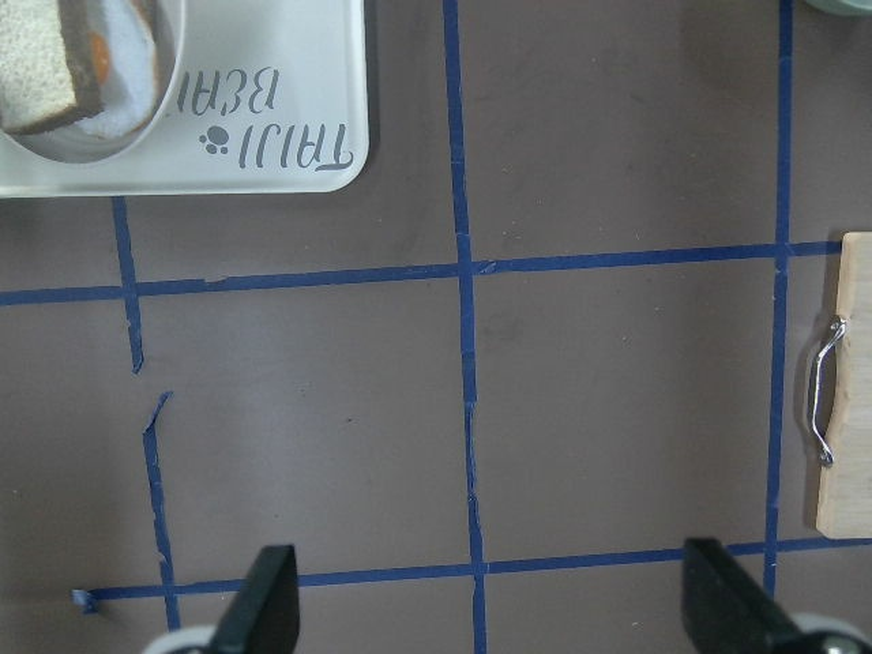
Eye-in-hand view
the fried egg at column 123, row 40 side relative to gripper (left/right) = left
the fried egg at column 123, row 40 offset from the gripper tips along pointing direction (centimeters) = 29.6
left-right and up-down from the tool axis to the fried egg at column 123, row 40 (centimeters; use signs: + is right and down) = (-22.8, -22.2)
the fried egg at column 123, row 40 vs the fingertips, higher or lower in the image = higher
